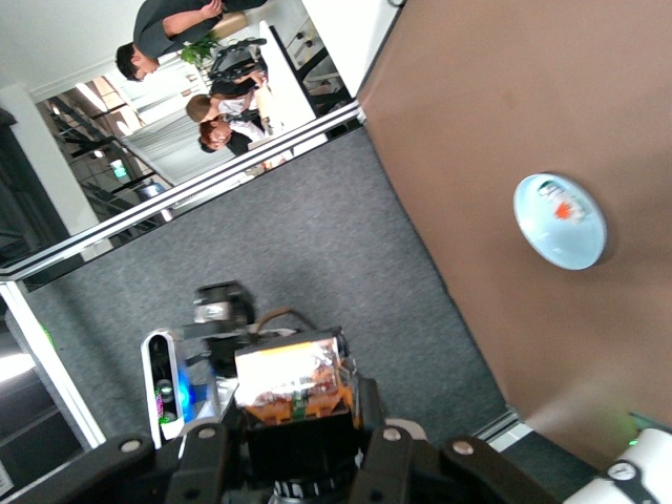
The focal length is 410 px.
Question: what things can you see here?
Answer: a light blue dish, brown tabletop, robot parts, grey partition, people, a plant

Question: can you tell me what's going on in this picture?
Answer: a tilted view from a robot shows a pale blue dish on a brown surface next to a grey partition, with a few people in a room beyond it.

Question: Is pixel (517, 267) nearer than 72 cm to the camera or not? Yes or no?
Answer: no

Question: Does the camera see pixel (55, 355) from a shorter distance than the point @ (292, 390)? Yes or no?
Answer: no

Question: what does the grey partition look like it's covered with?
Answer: felt-like fabric

